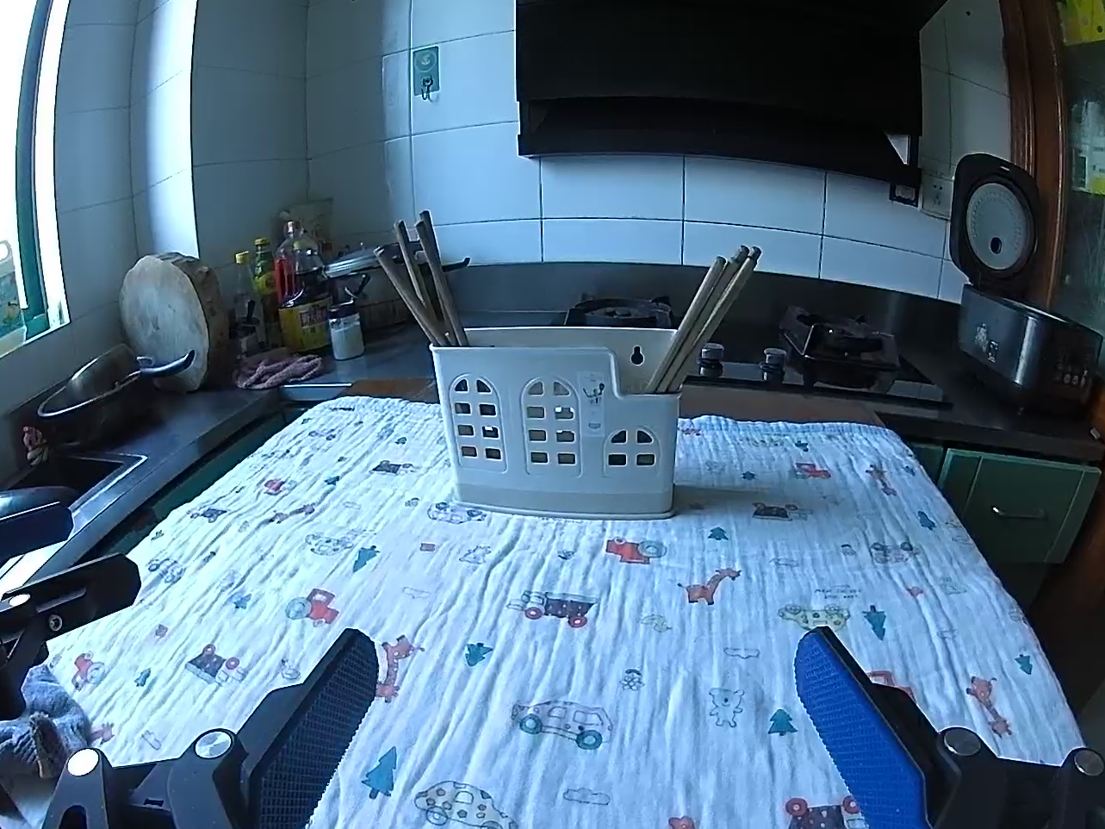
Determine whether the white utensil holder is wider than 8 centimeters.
Yes

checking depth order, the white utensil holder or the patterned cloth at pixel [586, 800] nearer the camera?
The patterned cloth

